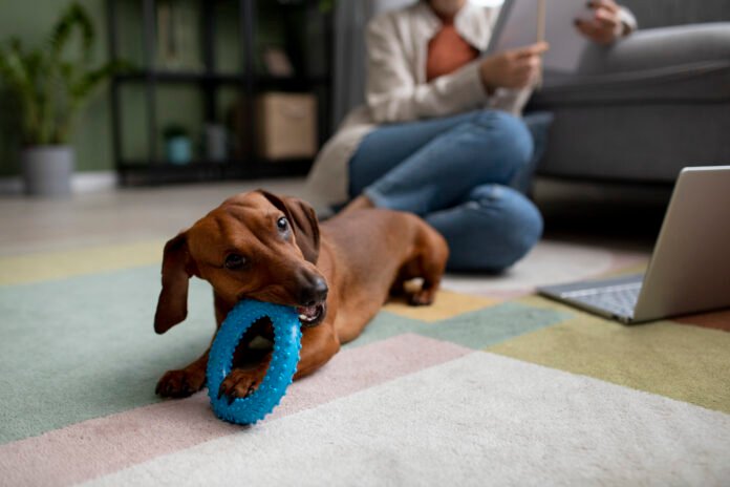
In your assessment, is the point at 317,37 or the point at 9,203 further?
the point at 317,37

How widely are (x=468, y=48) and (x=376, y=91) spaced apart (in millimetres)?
373

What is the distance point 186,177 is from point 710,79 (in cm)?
362

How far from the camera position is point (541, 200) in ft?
11.9

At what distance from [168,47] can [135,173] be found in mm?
907

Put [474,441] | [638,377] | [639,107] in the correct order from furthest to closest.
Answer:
[639,107] → [638,377] → [474,441]

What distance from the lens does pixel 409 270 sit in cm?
166

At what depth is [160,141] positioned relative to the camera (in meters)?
4.82

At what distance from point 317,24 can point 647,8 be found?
2.76m

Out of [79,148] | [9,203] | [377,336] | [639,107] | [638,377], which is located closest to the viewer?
[638,377]

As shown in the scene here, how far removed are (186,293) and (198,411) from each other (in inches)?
7.4

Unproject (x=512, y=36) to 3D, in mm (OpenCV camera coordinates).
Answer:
(455, -640, 2080)

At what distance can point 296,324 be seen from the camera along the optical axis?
966mm

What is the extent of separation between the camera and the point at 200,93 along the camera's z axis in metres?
5.01

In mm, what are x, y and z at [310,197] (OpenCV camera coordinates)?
(-282, -239, 3520)

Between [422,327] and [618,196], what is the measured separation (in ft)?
9.25

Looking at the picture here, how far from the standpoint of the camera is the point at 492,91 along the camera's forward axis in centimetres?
215

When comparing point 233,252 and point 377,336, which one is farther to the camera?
point 377,336

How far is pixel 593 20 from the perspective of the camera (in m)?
2.21

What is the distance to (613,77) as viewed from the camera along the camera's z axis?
225cm

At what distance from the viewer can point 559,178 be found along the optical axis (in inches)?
108

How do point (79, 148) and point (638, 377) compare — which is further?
point (79, 148)

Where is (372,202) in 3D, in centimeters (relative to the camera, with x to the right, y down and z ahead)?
(2, -12, 194)
